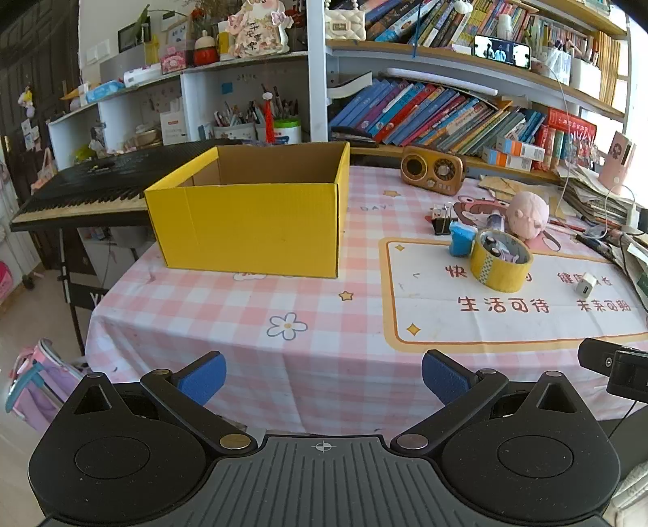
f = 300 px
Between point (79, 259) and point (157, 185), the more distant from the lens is point (79, 259).
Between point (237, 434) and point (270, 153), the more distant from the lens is point (270, 153).
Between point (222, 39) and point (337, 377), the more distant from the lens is point (222, 39).
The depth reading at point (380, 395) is twenty-nine centimetres.
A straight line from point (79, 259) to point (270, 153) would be one hundred sixty-nine centimetres long.
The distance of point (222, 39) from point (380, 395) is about ninety centimetres.
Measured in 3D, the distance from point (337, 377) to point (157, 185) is thirty-one centimetres.
